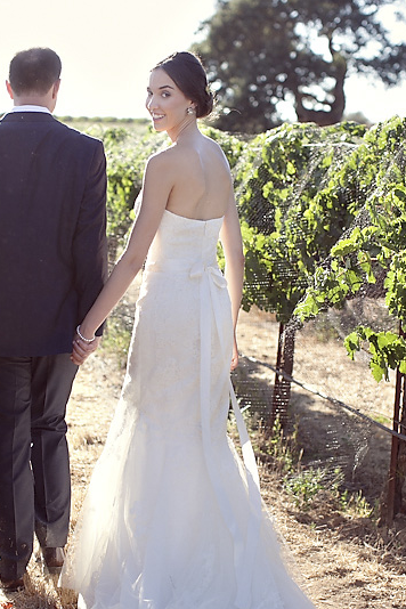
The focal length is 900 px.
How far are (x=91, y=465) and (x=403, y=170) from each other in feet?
8.04

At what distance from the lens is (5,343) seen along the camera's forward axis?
10.9 feet

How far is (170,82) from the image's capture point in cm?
321

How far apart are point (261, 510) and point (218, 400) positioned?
438 millimetres

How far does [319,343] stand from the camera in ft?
24.4

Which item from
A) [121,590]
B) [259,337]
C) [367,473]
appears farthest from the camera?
[259,337]

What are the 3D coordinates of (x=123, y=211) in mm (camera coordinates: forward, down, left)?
(9247, -962, 820)

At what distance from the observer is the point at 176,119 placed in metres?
3.26

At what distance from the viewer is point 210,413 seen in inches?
132

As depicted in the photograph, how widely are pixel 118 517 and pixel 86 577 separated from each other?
26cm

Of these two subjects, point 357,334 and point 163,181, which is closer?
point 163,181

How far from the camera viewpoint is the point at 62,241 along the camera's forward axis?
3.37 m

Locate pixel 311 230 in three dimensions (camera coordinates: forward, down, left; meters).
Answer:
(5.72, -0.47, -0.69)

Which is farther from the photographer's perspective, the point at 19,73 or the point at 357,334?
the point at 357,334

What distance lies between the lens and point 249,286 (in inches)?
244

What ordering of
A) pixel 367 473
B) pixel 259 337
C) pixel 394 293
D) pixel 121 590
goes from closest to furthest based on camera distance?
pixel 121 590 → pixel 394 293 → pixel 367 473 → pixel 259 337

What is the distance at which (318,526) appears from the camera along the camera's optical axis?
15.4 ft

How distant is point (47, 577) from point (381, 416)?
8.99ft

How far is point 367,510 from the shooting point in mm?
4896

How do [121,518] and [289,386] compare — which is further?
[289,386]

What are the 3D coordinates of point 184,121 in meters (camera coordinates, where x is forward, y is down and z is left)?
(3.28, -0.67, 0.07)

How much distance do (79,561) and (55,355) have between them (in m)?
0.79

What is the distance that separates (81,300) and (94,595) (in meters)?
1.10
